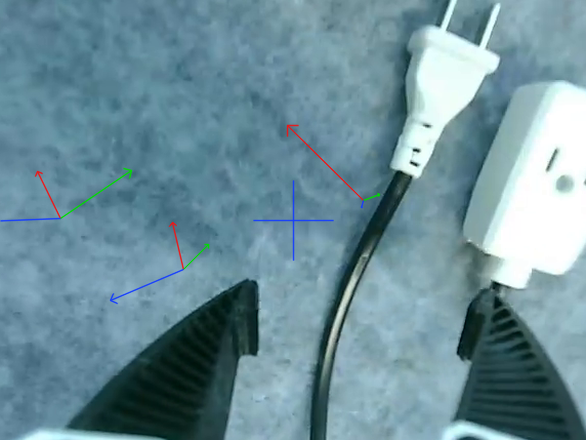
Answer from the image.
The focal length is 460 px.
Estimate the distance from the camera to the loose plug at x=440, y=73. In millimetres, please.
124
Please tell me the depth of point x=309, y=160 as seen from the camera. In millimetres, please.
135
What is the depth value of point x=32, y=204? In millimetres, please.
129
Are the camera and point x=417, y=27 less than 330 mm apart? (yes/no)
Yes
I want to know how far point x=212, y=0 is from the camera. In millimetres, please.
126
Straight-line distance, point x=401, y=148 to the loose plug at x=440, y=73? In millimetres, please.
22
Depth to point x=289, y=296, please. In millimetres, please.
140
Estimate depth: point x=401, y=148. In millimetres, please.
130
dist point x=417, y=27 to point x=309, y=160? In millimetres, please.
49
